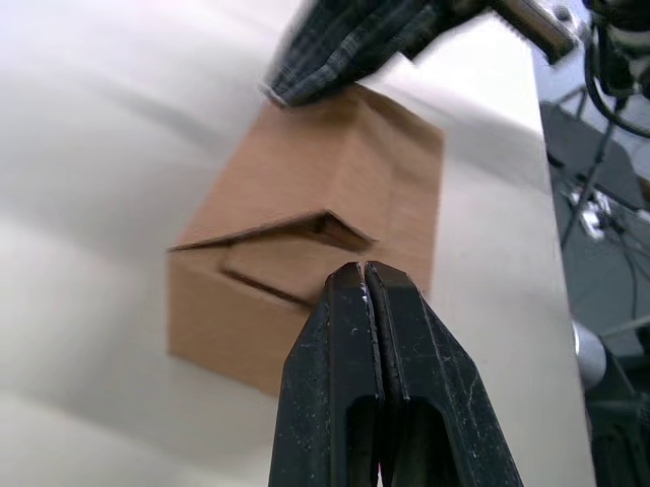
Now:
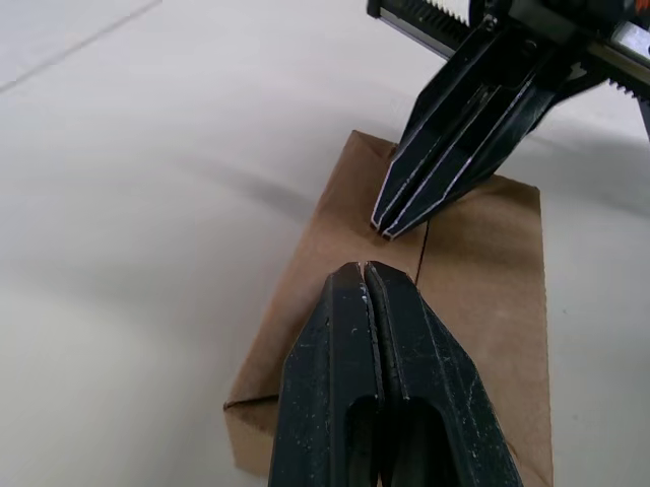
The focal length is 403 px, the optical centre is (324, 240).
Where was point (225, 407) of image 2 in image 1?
[171, 250]
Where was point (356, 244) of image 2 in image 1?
[291, 144]
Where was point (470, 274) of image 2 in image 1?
[385, 179]
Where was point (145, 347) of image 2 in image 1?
[78, 242]
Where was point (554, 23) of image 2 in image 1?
out of view
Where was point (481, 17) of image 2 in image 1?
out of view
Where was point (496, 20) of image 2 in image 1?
out of view
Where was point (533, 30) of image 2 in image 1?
out of view
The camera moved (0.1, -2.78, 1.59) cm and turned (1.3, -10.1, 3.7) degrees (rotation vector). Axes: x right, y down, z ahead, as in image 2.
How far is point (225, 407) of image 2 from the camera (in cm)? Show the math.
Match in image 1: (171, 250)
Lens distortion: small
Corrected for the turn = (171, 250) rotated by (-1.3, 10.1, -3.7) degrees = (249, 266)
Shift in y = 266 - 407 = -141 px
Pixels from centre = 266 - 240 = 26 px
Depth = (focal length * move down - pixels from centre * move ahead) / shift = (403 * (-2.78) - 26 * 1.59) / (-141) = (-1120.34 - 41.34) / (-141) = -1161.68 / (-141) = 8.2 cm
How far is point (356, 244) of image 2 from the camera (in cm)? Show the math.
Match in image 1: (291, 144)
Lens distortion: small
Corrected for the turn = (291, 144) rotated by (-1.3, 10.1, -3.7) degrees = (356, 154)
Shift in y = 154 - 244 = -90 px
Pixels from centre = 154 - 240 = -86 px
Depth = (focal length * move down - pixels from centre * move ahead) / shift = (403 * (-2.78) - (-86) * 1.59) / (-90) = (-1120.34 - (-136.74)) / (-90) = -983.6 / (-90) = 10.9 cm
